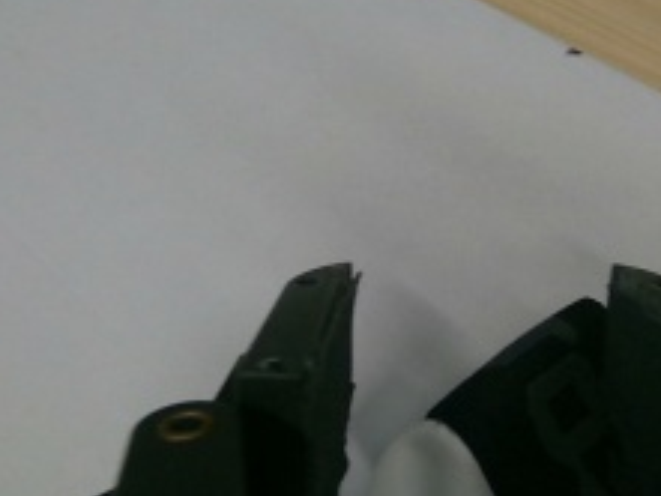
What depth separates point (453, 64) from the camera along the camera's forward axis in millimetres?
154

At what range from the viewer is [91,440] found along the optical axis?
0.383 feet

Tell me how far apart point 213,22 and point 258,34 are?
13 mm

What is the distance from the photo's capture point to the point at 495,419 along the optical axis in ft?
0.328

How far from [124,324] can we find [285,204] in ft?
0.128

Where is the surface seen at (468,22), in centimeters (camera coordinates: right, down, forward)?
(3.5, -5.7, 16.2)

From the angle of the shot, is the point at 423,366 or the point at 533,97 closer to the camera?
the point at 423,366

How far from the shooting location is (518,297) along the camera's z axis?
0.391 feet

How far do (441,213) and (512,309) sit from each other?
0.084 ft

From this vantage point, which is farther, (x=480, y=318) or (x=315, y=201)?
(x=315, y=201)

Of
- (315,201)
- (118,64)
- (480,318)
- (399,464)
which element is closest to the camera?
(399,464)

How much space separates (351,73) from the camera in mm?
157

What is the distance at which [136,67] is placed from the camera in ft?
0.550

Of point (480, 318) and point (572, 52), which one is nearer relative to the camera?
point (480, 318)

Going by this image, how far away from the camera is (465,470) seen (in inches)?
3.85

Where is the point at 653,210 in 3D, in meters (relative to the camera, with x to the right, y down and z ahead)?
(0.066, -0.008, 0.125)

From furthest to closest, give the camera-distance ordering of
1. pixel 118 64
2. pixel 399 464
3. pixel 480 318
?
pixel 118 64, pixel 480 318, pixel 399 464

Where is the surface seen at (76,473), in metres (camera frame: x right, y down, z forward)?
(-0.042, 0.038, 0.114)

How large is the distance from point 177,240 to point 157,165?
22mm

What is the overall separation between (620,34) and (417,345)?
125mm

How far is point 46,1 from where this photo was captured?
0.612 ft

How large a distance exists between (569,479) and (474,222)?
0.177 ft

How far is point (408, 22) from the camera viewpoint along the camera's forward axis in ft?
0.539
